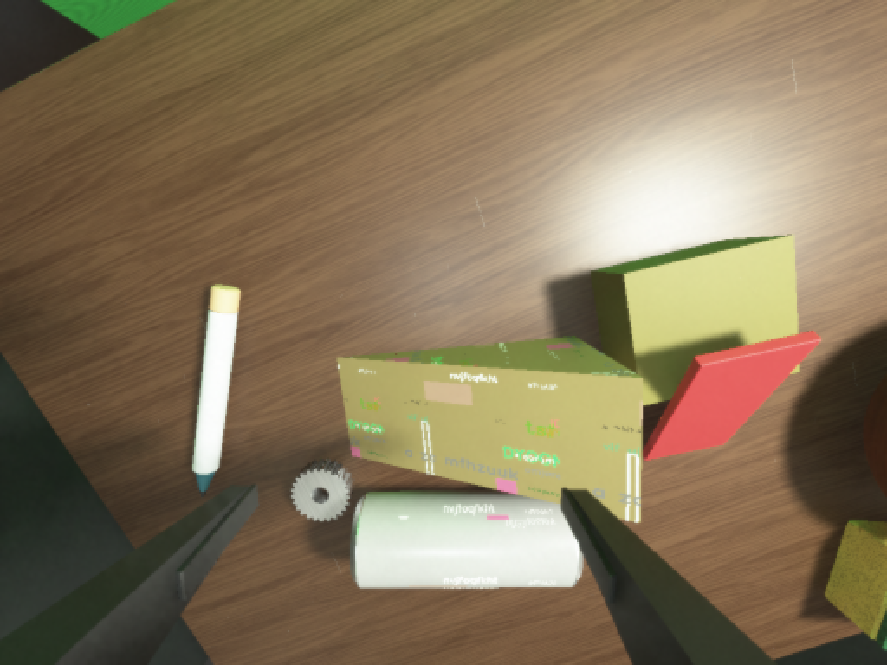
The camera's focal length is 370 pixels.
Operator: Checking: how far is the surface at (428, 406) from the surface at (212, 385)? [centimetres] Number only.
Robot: 13.5
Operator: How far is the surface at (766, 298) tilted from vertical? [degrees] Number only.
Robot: 90
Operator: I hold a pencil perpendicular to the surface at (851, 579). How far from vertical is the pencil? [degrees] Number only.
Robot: 90
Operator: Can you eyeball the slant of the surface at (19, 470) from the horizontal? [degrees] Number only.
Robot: 90
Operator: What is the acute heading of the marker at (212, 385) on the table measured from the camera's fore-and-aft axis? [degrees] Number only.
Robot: 12
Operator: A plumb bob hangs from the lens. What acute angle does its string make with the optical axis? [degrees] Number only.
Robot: 12
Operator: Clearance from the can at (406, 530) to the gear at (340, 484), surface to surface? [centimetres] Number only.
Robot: 0.8
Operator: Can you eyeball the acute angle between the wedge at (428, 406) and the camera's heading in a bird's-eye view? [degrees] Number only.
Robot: 84
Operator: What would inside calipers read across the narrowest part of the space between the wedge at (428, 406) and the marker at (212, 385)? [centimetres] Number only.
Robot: 6.3
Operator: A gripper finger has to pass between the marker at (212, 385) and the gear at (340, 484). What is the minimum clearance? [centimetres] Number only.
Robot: 5.1
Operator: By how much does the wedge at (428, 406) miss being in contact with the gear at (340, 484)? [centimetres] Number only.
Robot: 0.9
